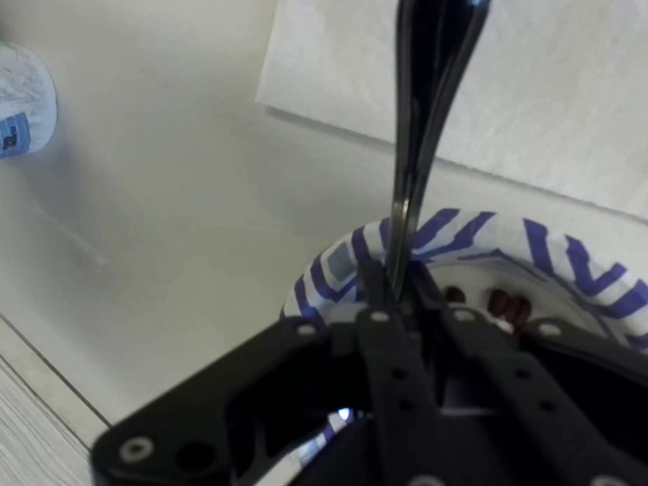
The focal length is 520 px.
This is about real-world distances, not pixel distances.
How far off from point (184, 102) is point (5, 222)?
17.3cm

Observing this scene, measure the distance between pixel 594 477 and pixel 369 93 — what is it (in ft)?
0.505

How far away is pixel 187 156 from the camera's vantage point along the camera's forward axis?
0.245 m

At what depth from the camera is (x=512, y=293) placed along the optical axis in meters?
0.191

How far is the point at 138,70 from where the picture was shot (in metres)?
0.247

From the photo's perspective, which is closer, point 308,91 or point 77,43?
point 308,91

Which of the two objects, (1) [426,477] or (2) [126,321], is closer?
(1) [426,477]

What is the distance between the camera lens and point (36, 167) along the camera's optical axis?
0.298m

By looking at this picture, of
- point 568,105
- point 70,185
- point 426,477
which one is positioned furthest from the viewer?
point 70,185

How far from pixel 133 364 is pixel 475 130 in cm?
23.1

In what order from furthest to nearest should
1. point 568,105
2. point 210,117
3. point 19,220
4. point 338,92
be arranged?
point 19,220 → point 210,117 → point 338,92 → point 568,105

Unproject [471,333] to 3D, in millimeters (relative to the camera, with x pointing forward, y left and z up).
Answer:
(123, -34, -21)

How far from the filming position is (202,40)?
22.7cm

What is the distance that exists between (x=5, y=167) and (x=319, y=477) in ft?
1.033

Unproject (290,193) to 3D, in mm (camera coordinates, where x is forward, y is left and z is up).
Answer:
(225, 15, 22)

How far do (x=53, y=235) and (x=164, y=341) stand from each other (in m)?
0.099

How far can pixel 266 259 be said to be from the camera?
23.9 cm

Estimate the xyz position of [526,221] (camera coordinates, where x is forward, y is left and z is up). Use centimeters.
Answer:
(15.3, -5.9, 0.6)

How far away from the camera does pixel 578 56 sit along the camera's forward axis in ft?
0.545

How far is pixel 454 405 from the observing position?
0.122m

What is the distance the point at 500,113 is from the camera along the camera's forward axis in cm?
18.0

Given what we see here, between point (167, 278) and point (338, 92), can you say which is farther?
point (167, 278)

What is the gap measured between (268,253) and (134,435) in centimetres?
15.4
